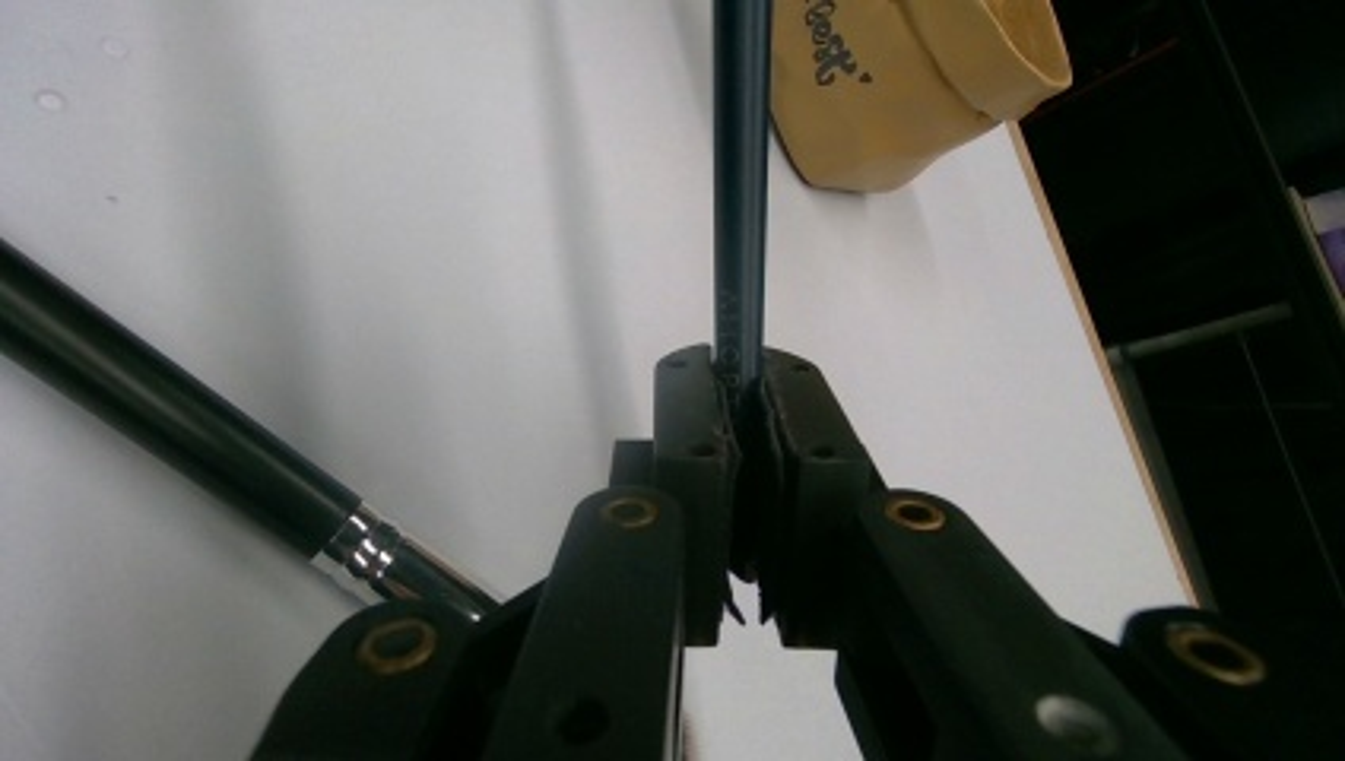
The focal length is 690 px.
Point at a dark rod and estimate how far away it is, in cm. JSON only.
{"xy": [61, 340], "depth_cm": 9.4}
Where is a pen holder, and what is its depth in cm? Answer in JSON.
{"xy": [902, 74], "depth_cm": 20.6}
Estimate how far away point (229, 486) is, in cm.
10.4
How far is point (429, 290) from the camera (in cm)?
14.1
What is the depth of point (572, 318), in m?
0.16
